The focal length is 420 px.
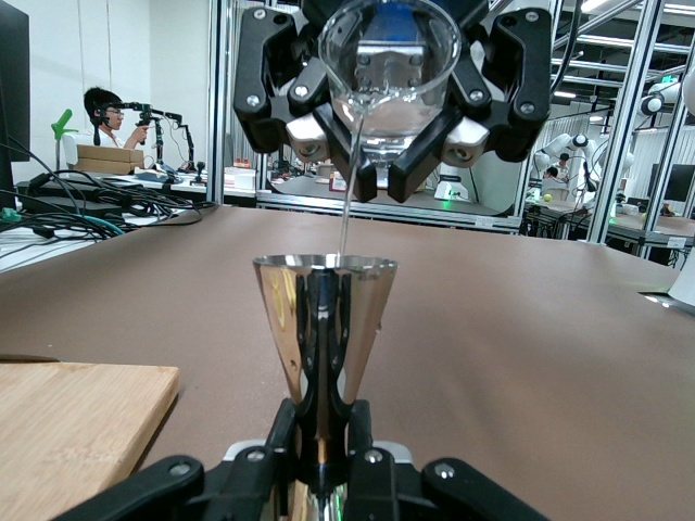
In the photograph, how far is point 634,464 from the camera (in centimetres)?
26.8

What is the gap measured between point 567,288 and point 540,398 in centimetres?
43.5

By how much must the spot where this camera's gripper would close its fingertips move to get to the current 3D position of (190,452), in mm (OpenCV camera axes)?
(-81, 44, 73)

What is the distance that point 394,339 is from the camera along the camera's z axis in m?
0.43

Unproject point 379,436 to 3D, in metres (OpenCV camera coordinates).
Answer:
(0.018, 0.111, 0.270)

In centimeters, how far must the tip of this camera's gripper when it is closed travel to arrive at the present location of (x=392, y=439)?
12.1

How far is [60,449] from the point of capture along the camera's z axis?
0.20 m

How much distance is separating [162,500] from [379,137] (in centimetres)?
17.6

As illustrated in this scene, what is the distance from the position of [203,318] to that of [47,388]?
7.03 inches

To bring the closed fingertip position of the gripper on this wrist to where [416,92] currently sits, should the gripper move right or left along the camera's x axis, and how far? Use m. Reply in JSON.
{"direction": "right", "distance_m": 0.041}

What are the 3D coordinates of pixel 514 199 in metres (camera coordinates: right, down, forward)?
(0.755, -0.306, 1.942)

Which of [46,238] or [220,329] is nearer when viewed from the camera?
[220,329]

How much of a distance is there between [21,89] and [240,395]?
3.186 feet

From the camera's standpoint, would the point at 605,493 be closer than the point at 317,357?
No

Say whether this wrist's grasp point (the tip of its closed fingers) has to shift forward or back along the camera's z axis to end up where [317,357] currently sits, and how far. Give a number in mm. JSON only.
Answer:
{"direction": "back", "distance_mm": 50}

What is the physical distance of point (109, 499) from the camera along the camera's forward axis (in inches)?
3.85

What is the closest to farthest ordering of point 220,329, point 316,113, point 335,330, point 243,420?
1. point 335,330
2. point 316,113
3. point 243,420
4. point 220,329

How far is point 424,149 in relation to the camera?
21.4 cm

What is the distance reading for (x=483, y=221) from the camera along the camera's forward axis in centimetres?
183.1

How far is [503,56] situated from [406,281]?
0.43 metres

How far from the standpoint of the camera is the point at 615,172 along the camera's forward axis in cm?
125.7

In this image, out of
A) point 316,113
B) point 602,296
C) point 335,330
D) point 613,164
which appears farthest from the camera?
point 613,164

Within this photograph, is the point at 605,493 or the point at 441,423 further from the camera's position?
the point at 441,423

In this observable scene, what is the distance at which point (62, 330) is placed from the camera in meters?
0.37

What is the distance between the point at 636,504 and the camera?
23.5 cm

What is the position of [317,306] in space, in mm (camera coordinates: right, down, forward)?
(-9, 11, 109)

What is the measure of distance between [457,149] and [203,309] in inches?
13.03
